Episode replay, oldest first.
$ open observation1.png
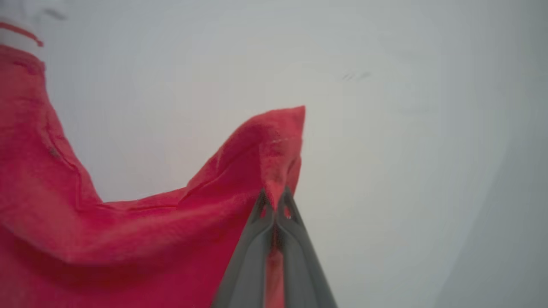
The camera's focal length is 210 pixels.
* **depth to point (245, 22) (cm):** 37.2
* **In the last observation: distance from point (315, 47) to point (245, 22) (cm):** 13.5
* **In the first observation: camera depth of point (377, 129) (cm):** 37.2
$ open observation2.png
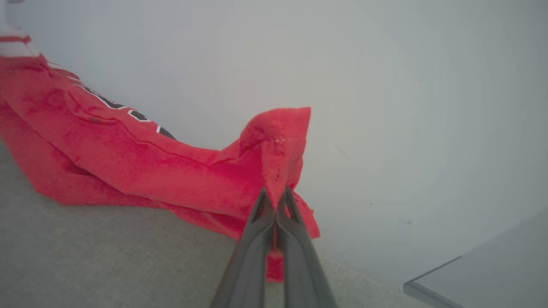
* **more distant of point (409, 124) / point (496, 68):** point (409, 124)
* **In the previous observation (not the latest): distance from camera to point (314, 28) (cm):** 35.5
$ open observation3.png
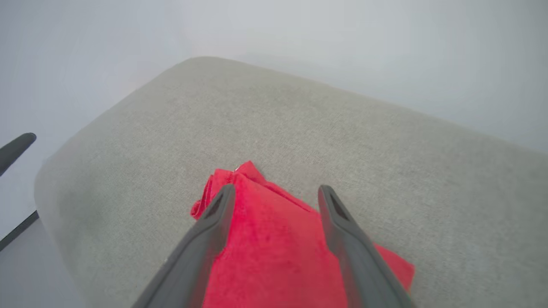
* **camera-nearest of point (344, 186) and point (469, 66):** point (344, 186)
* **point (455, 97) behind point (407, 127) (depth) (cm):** 13.0
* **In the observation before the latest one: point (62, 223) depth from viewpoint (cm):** 12.4
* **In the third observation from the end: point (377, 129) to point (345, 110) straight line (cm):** 6.7
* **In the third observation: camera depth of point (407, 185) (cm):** 24.2
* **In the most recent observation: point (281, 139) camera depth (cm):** 31.6
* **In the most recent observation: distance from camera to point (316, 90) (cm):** 39.4
